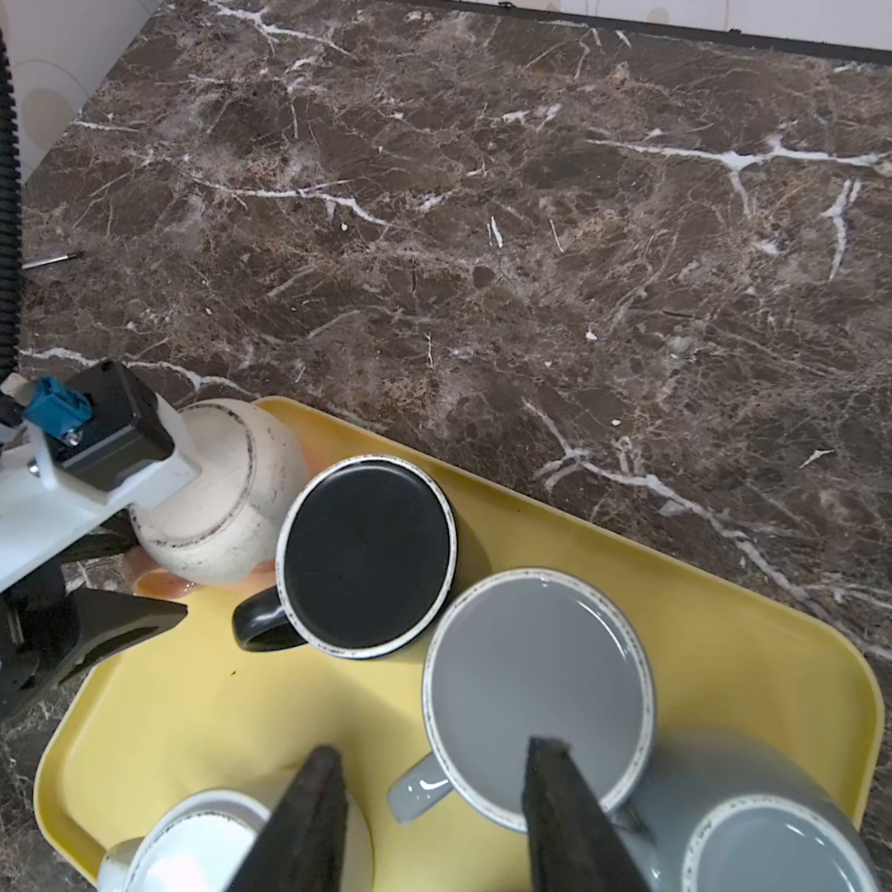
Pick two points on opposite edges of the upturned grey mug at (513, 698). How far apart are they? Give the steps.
Real size ≈ 7.4 cm
Edge pixels: (422, 692), (655, 708)
Apparent size = √((655 − 422)² + (708 − 692)²) = 234 px
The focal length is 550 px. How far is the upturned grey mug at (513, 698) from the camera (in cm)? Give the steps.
Distance = focal length × real size / apparent size = 550 × 7.4 / 234 = 17.4 cm
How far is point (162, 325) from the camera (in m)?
0.436
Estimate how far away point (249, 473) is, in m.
0.255
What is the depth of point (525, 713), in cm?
18.1
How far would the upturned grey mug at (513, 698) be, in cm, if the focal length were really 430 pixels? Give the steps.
Distance = focal length × real size / apparent size = 430 × 7.4 / 234 = 13.6 cm
